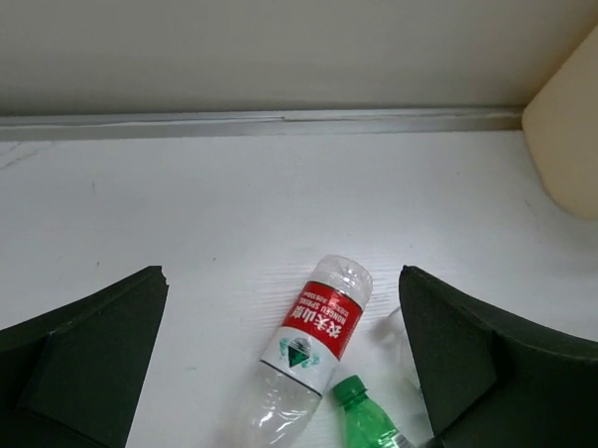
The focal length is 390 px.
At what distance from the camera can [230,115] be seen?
50.9 centimetres

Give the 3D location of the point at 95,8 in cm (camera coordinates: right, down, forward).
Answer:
(-19.8, -21.0, 37.6)

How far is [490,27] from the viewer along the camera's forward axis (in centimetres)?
45.6

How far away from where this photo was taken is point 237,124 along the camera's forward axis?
1.644ft

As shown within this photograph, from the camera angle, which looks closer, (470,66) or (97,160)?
(97,160)

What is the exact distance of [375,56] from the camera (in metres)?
0.475

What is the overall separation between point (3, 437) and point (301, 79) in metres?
0.485

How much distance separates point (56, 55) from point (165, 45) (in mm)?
117

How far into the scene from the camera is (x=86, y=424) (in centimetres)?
9.4

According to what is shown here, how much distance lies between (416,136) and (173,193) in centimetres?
32.6

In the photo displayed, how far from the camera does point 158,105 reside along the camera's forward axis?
19.85 inches

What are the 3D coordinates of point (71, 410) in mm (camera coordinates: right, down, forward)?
(-53, 43, 88)

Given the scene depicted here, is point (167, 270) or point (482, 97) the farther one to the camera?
point (482, 97)

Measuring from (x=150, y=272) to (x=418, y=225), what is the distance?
1.284ft

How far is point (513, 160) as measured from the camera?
1.762 feet

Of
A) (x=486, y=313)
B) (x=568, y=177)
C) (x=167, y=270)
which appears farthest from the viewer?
(x=568, y=177)

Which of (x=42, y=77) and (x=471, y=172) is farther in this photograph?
(x=471, y=172)

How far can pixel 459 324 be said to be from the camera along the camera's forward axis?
9.3 cm

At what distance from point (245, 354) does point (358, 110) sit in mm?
359

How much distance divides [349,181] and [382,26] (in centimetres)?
17.8

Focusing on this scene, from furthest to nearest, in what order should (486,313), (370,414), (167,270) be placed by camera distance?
1. (167,270)
2. (370,414)
3. (486,313)

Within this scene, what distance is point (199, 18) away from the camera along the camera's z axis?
15.72 inches

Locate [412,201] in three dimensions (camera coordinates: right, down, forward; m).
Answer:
(0.141, -0.028, 0.486)
